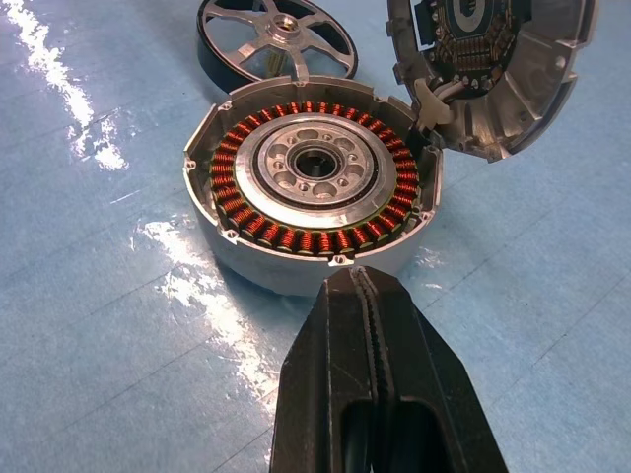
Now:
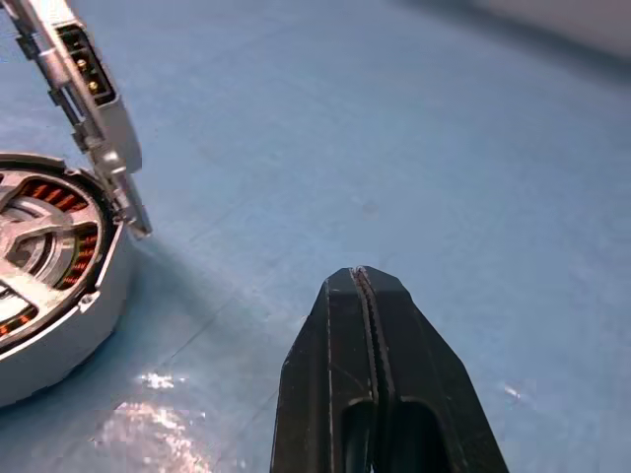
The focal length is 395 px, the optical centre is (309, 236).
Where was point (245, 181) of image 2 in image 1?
hidden
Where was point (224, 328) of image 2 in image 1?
[497, 273]
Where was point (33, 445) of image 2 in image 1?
hidden
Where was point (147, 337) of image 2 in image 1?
[425, 265]
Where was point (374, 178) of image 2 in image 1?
out of view
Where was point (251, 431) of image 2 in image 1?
[534, 376]
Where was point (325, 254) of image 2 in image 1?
[597, 220]
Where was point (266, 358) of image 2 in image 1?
[543, 311]
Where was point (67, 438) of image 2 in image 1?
hidden
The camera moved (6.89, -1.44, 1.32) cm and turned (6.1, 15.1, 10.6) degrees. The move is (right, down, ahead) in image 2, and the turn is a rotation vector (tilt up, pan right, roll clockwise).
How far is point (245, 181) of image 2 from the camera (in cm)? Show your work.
In image 1: hidden, so can't triangulate
Estimated depth ≈ 21.4 cm
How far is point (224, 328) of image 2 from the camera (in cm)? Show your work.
In image 1: (497, 273)
Lens distortion: small
With the camera's turn undone = (497, 273) rotated by (-6.1, -15.1, -10.6) degrees = (390, 287)
Shift in x = 390 − 224 = 166 px
Pixels from centre = 390 − 309 = 81 px
Depth = (focal length × move right − pixels from centre × move ahead) / shift = (395 × 6.89 − 81 × 1.32) / 166 = (2721.55 − 106.92) / 166 = 2614.63 / 166 = 15.8 cm
